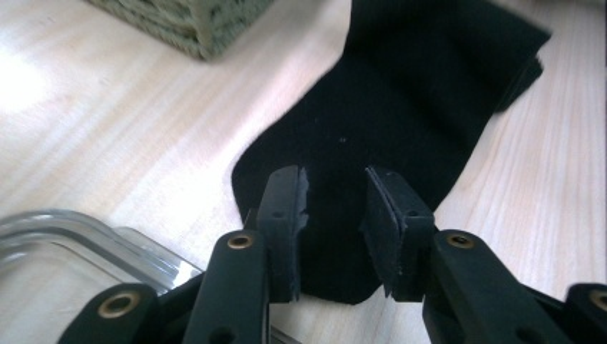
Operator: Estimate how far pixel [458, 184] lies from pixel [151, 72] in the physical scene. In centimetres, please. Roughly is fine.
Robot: roughly 15 centimetres
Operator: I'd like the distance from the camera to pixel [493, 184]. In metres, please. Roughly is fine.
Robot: The depth is 0.14 metres.
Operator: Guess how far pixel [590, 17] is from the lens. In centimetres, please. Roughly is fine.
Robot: Somewhere near 22 centimetres.
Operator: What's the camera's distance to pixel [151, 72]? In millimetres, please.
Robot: It's about 140 millimetres away.
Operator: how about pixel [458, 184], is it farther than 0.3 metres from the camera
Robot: No.
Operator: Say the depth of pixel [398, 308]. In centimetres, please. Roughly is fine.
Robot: Approximately 11 centimetres.
